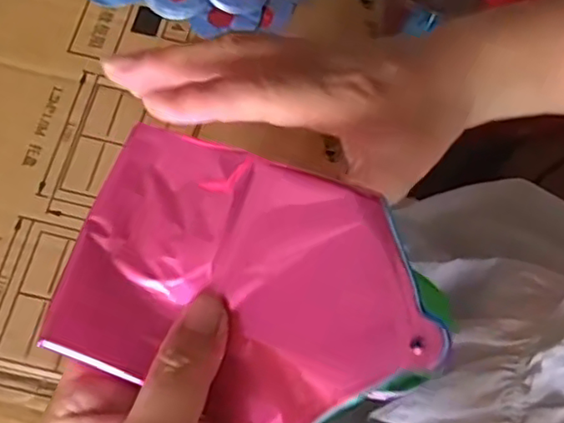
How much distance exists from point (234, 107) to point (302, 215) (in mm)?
48

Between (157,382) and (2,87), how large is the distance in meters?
0.231

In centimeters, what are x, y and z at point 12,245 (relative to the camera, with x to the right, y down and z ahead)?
(-13.8, 1.7, 33.2)

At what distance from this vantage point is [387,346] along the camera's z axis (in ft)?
0.608

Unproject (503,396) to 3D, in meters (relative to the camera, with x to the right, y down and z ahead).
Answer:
(0.113, 0.094, 0.325)

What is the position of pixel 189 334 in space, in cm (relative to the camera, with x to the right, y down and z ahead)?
(-3.1, 4.1, 21.5)

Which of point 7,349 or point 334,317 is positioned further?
point 7,349

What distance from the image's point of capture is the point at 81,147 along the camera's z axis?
13.76 inches

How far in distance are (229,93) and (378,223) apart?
0.240 ft

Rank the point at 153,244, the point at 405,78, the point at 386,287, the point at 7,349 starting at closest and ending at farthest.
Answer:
the point at 386,287, the point at 153,244, the point at 405,78, the point at 7,349

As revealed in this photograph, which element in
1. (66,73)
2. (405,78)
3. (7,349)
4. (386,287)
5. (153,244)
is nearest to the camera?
(386,287)

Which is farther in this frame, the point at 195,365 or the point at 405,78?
the point at 405,78

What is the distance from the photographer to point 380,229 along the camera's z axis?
0.204 metres

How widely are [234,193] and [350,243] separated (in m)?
0.050

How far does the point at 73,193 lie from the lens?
0.341 m

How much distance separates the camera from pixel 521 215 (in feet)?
1.561

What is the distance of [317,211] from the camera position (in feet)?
0.711

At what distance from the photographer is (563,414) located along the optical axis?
26.4 centimetres

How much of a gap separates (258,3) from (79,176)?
0.145m

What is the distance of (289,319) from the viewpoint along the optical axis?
0.211m

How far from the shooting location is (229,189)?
0.232m

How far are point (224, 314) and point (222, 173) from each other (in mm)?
51
